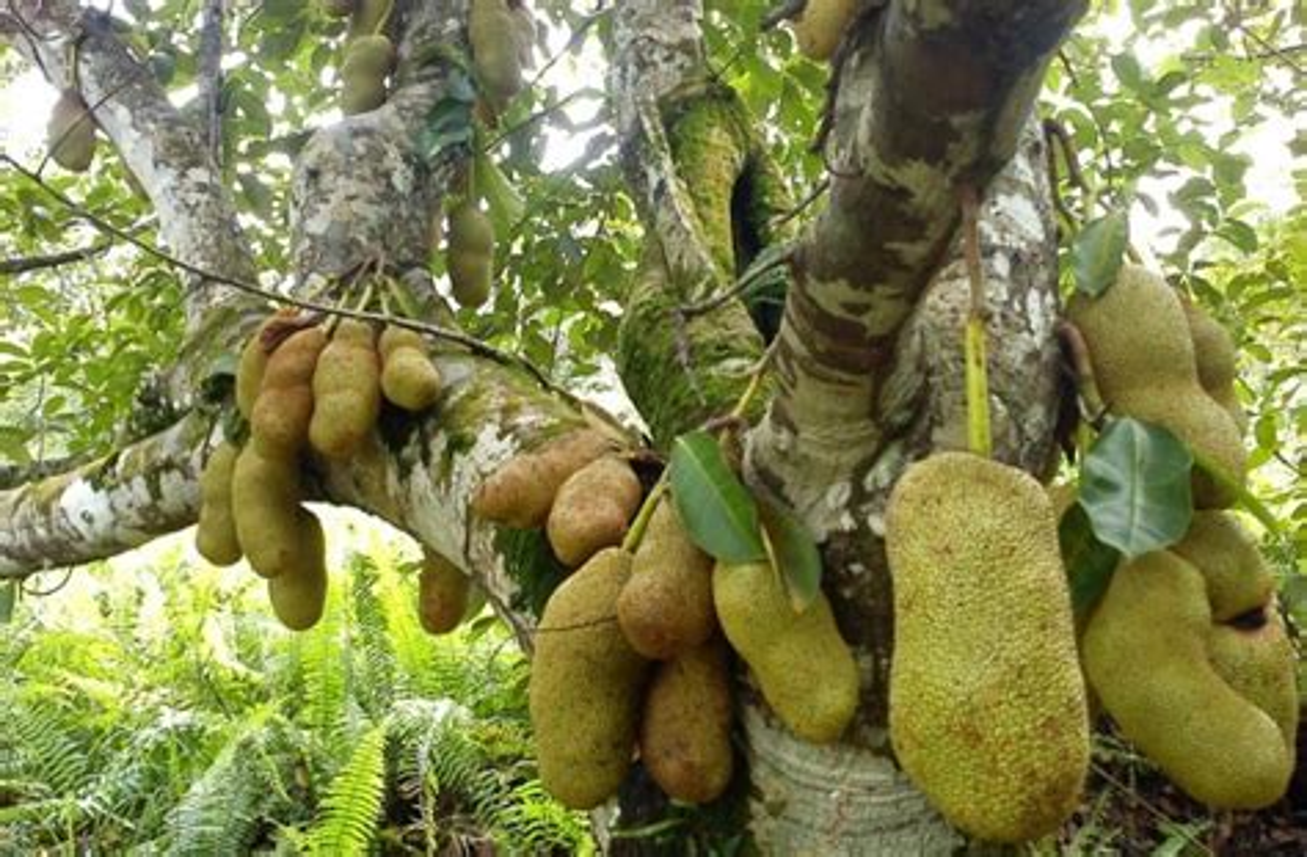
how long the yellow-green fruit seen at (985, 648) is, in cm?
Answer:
32.7 centimeters
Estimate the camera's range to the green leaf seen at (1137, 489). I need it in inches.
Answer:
65.1 inches
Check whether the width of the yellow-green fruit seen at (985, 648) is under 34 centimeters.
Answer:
yep
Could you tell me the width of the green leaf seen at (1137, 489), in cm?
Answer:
9.5 centimeters
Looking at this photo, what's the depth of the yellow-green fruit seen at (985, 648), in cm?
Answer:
153.4 centimeters
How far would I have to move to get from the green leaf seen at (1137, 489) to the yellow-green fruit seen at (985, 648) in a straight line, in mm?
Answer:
235 millimeters
